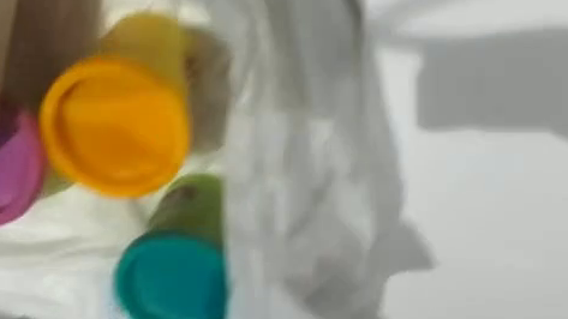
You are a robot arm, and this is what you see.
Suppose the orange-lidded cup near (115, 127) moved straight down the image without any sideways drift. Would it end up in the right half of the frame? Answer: No
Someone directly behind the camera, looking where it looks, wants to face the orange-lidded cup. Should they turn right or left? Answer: Left
